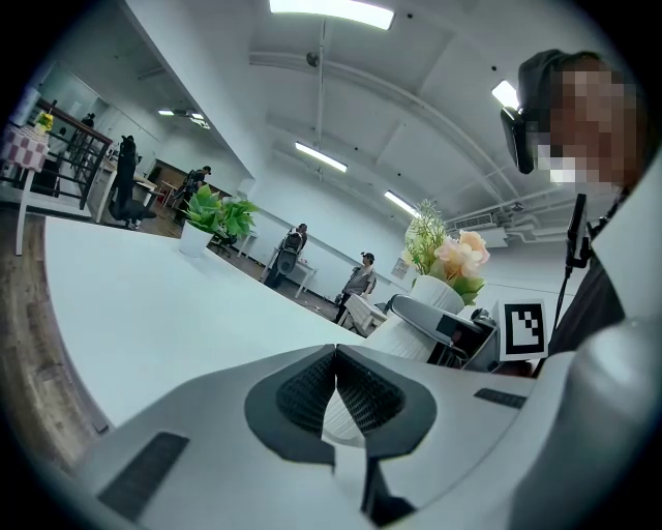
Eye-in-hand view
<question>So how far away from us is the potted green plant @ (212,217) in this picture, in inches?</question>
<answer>Estimated at 16.0 inches.</answer>
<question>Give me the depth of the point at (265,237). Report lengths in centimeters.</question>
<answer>About 414.4 centimeters from the camera.</answer>
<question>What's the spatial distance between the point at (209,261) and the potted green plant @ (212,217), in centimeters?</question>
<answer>17.8 centimeters</answer>
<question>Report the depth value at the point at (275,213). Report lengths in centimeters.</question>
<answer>It's 415.8 centimeters away.</answer>
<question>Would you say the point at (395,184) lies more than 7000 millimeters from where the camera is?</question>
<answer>no</answer>
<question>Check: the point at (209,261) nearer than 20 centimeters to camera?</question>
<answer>no</answer>
